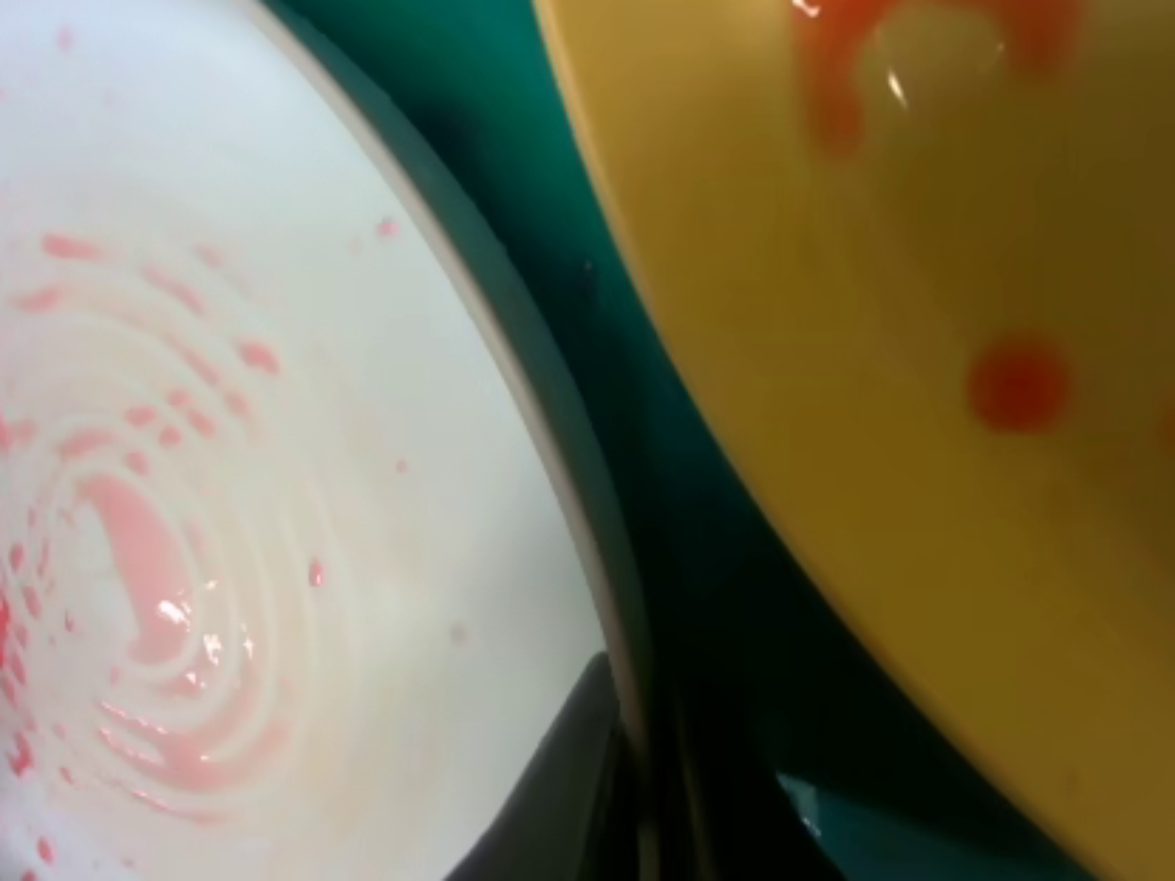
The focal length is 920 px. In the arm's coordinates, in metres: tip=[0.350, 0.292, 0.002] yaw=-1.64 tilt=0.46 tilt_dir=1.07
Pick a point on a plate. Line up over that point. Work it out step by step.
Plate: at (1065, 140)
Where the gripper would land: (658, 686)
Gap right in the image ~ 0.034 m
Gap up in the image ~ 0.056 m
Image right, in the arm's axes = (cos(yaw), sin(yaw)) = (cos(-1.64), sin(-1.64)) = (-0.069, -0.998)
Image up, in the arm's axes = (-sin(yaw), cos(yaw)) = (0.998, -0.069)
Move = gap right * image right + gap up * image up = 0.034 * (-0.069, -0.998) + 0.056 * (0.998, -0.069) = (0.054, -0.038) m
New position = tip + move = (0.350, 0.292) + (0.054, -0.038) = (0.404, 0.254) m
Distance to move = sqrt(0.054**2 + (-0.038)**2) = 0.066 m
Lined up before moving (within 0.02 m)? 0.066 >= 0.02, so no
